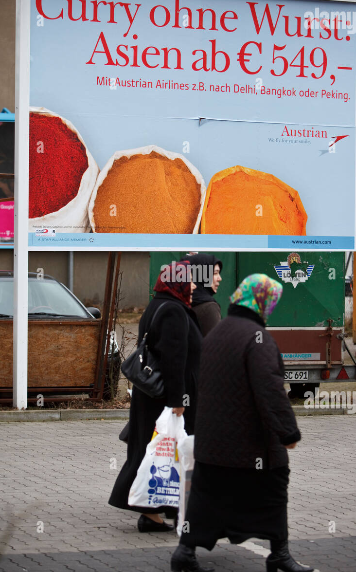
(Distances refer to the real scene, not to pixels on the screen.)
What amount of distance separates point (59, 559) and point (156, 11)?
24.2 feet

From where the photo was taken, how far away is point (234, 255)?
11499 millimetres

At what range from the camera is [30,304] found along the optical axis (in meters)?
11.3

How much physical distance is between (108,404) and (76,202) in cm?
254

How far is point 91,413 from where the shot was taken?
1051cm

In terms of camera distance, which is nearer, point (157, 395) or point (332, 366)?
point (157, 395)

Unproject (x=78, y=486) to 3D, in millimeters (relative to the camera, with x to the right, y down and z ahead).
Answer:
(-845, 1691, 7375)

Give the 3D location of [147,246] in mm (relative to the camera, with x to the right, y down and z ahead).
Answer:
(-371, -487, 10675)

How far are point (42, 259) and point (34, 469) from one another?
60.4ft

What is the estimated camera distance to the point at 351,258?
55.6 ft

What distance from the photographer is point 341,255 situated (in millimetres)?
11610

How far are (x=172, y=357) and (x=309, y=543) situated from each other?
5.05 feet

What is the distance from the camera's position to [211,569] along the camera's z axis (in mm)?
5165

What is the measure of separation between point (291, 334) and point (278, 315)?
299 millimetres

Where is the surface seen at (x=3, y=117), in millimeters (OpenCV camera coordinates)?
(-3117, -3000, 15641)

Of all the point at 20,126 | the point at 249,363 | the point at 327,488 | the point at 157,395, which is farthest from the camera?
the point at 20,126

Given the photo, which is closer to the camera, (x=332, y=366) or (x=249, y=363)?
(x=249, y=363)

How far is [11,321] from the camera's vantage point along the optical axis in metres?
10.8

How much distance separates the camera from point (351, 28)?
11474mm

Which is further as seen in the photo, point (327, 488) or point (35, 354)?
point (35, 354)

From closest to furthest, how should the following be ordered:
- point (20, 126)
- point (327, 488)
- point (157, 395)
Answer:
point (157, 395) → point (327, 488) → point (20, 126)

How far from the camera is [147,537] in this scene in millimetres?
6020

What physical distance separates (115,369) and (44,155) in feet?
9.20
